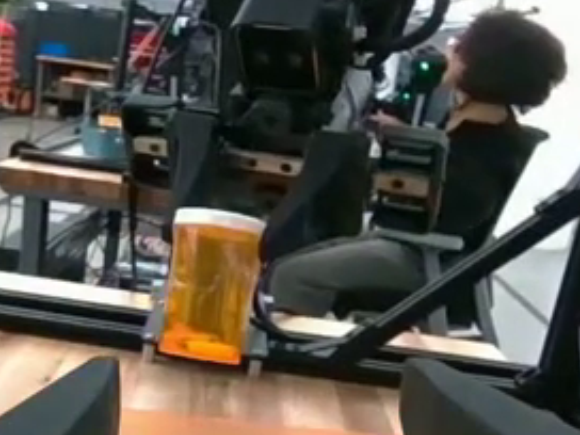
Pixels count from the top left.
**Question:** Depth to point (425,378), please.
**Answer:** 9.9cm.

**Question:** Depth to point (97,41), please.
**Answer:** 468.4cm.

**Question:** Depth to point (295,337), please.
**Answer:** 72.2cm.

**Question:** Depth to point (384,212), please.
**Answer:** 39.7cm.

